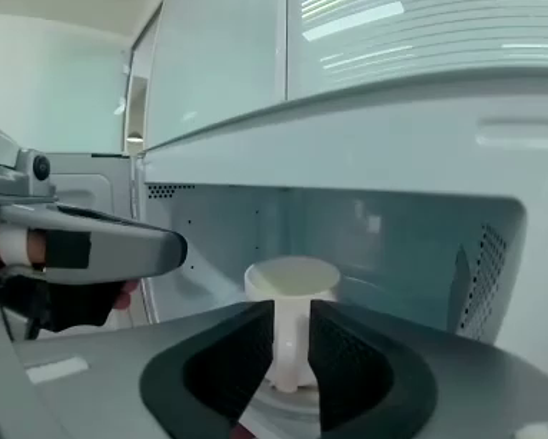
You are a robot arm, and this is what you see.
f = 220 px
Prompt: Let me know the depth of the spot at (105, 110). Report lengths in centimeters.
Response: 202.0 centimeters.

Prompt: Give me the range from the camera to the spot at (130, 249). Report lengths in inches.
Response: 4.3 inches.

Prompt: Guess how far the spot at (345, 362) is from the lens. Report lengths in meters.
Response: 0.056 meters.

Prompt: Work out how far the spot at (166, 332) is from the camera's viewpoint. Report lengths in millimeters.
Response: 57 millimeters.

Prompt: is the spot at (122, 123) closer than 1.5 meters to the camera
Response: Nope.

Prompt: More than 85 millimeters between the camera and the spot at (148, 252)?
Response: Yep.

